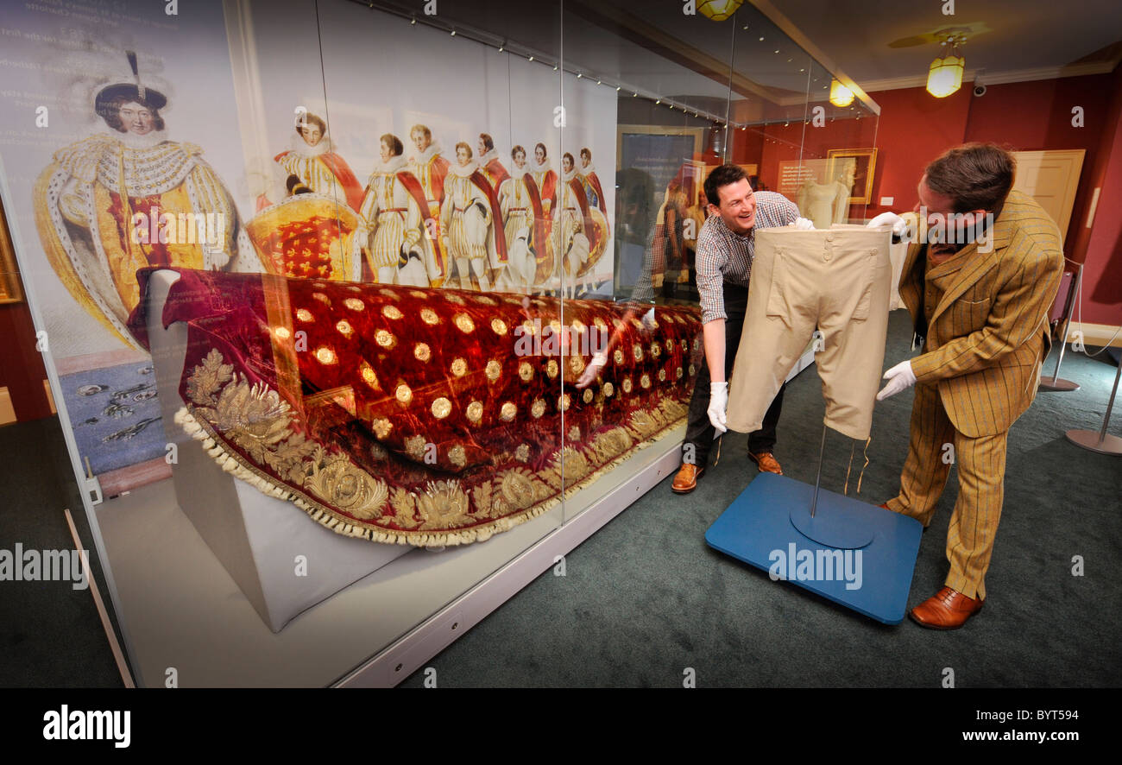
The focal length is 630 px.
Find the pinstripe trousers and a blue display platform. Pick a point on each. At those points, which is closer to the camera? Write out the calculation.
Pinstripe trousers: at (971, 487), depth ~ 204.7 cm
Blue display platform: at (815, 563), depth ~ 226.4 cm
Compare the depths: 204.7 < 226.4
Closer: pinstripe trousers
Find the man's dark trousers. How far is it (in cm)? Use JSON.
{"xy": [700, 390], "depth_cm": 300.1}
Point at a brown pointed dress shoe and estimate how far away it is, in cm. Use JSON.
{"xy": [946, 610], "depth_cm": 206.3}
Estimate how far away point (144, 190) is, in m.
1.418
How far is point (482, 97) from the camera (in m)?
1.828
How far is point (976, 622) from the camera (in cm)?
209.2
